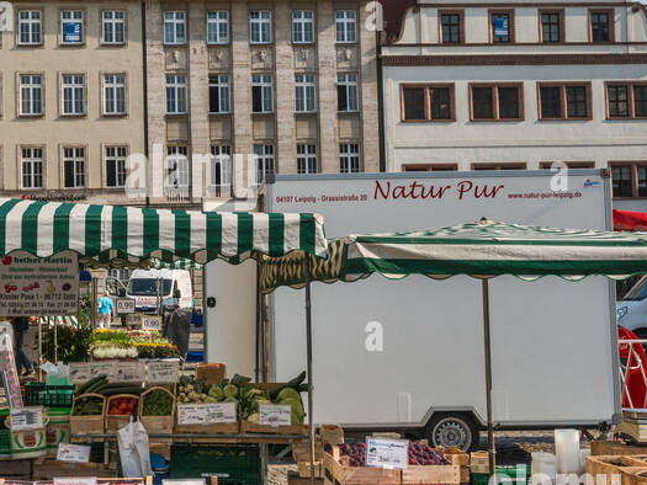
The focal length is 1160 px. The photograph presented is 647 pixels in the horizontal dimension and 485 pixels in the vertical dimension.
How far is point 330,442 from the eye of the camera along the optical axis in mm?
9596

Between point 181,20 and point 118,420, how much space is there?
115ft

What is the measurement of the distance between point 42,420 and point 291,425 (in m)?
1.99

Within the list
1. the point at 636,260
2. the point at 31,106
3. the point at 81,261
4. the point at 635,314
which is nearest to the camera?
the point at 636,260

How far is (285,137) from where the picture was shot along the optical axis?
42841mm

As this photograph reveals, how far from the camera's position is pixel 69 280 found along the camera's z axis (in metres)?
13.6

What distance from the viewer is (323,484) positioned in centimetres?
884

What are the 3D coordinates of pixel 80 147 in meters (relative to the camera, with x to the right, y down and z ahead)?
(-8.90, -3.51, 41.83)

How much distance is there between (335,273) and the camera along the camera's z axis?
29.5 feet

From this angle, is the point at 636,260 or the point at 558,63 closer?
the point at 636,260

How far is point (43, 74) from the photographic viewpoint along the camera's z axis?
41560 mm

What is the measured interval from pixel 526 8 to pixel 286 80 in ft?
29.2

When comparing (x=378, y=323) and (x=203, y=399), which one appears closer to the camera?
(x=203, y=399)

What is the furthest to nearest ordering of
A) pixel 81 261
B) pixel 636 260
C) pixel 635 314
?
pixel 635 314 → pixel 81 261 → pixel 636 260

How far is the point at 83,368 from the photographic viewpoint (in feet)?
31.5

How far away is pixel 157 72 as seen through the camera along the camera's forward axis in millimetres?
42376

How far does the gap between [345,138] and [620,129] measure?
985 cm

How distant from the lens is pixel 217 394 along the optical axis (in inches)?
379

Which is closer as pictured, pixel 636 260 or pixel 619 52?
pixel 636 260

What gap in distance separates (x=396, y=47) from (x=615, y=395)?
30.6 meters

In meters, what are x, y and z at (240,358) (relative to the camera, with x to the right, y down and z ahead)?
(-1.05, 1.47, 14.66)

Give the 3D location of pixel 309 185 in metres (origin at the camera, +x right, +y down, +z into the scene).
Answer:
(-0.17, -0.66, 13.46)

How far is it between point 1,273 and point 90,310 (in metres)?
11.6
